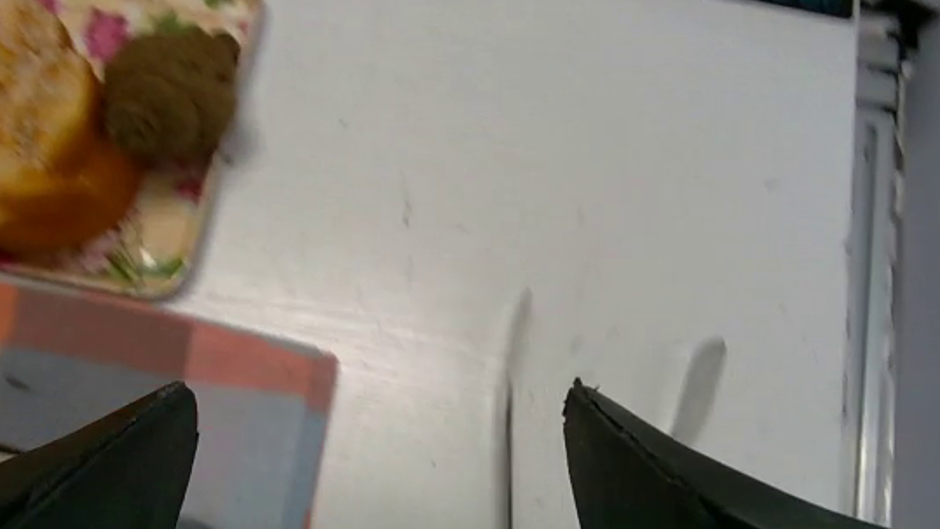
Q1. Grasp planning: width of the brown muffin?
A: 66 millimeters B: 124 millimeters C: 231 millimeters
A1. A: 66 millimeters

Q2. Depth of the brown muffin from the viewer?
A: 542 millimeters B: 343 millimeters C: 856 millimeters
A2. B: 343 millimeters

